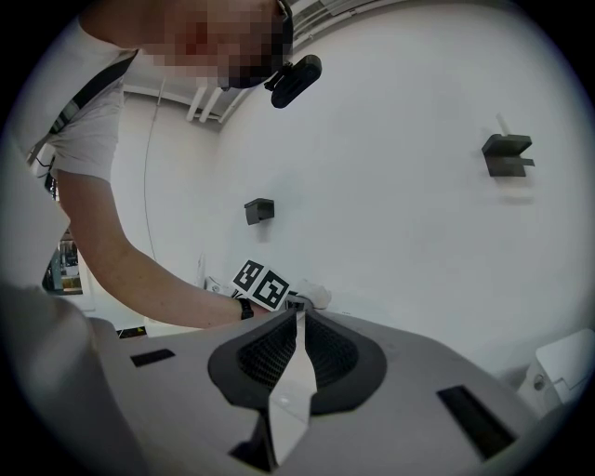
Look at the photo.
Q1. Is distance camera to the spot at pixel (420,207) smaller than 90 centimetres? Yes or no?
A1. Yes

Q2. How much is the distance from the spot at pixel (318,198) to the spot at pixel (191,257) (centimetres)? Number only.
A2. 170.6

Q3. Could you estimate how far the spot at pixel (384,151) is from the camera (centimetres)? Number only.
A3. 44.4

